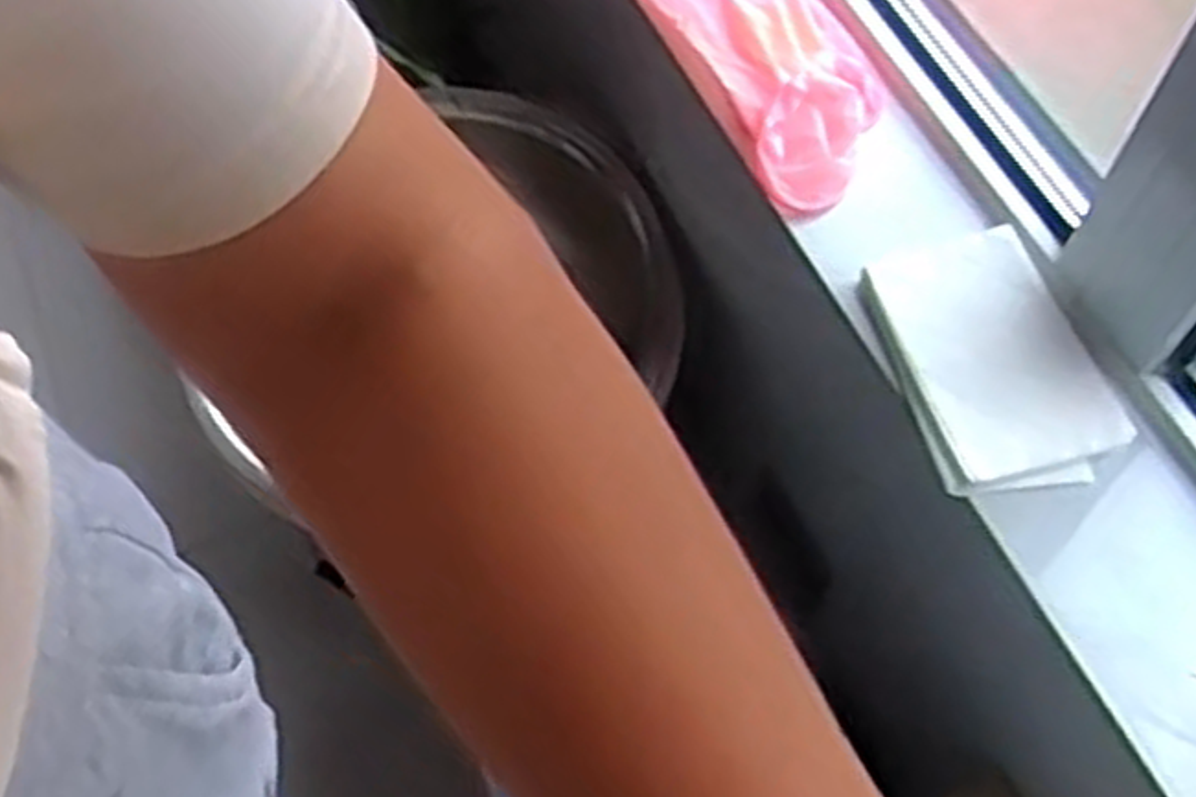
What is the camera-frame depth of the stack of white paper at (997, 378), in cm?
65.9
